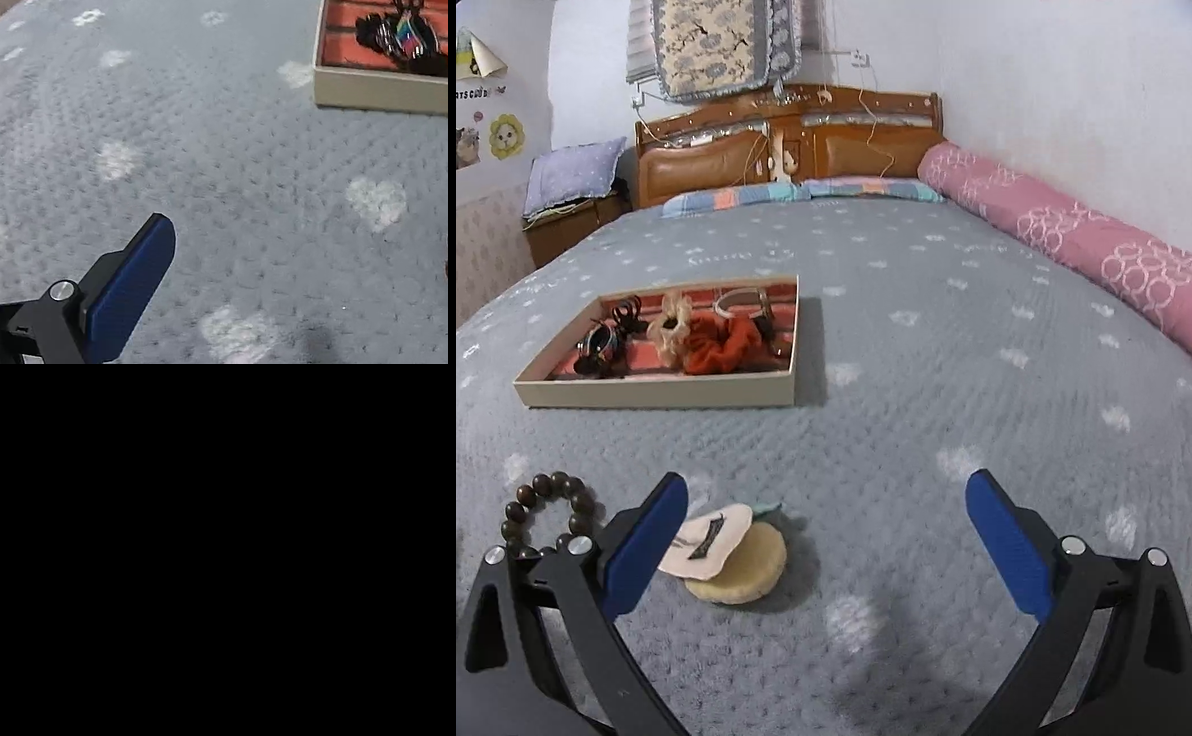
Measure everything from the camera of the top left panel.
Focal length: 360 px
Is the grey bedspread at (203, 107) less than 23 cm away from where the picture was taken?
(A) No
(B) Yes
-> (A) No
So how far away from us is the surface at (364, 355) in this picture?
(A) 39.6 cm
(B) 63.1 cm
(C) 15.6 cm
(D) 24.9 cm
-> (C) 15.6 cm
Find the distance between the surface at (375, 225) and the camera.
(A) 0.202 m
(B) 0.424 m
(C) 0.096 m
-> (A) 0.202 m
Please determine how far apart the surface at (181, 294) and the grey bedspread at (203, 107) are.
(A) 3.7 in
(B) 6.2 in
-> (B) 6.2 in
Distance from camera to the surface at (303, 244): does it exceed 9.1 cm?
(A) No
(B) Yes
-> (B) Yes
